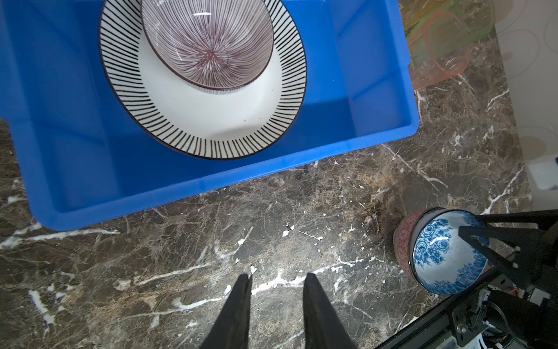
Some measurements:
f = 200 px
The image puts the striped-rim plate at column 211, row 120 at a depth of 23 centimetres.
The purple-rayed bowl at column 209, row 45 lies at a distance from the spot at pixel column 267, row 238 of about 23 centimetres.
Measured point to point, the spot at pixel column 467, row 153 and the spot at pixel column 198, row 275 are 54 centimetres apart.
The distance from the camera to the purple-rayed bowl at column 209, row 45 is 21 centimetres.
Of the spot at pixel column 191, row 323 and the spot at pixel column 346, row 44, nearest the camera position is the spot at pixel column 191, row 323.
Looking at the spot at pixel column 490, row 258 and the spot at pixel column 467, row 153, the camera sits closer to the spot at pixel column 490, row 258.
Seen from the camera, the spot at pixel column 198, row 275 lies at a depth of 25 centimetres.
